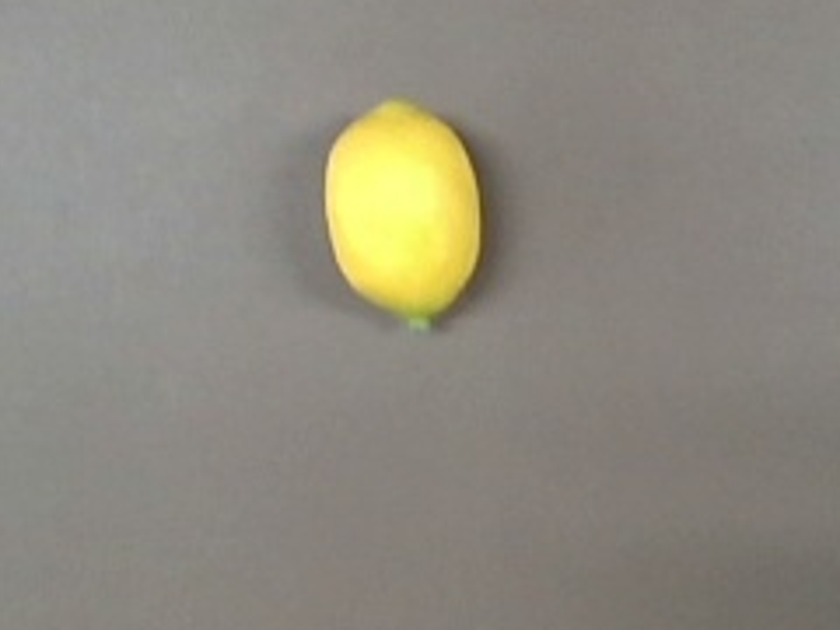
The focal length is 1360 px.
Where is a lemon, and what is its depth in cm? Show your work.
Location: (397, 176)
Endpoints: (404, 99), (404, 320)
Size in pixels = 320 - 99 = 221 px
Real size ≈ 8.9 cm
Depth = focal length · real size / size in pixels = 1360 · 8.9 / 221 = 54.8 cm
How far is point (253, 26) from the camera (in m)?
0.591
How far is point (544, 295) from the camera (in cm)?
59.2
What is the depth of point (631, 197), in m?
0.591
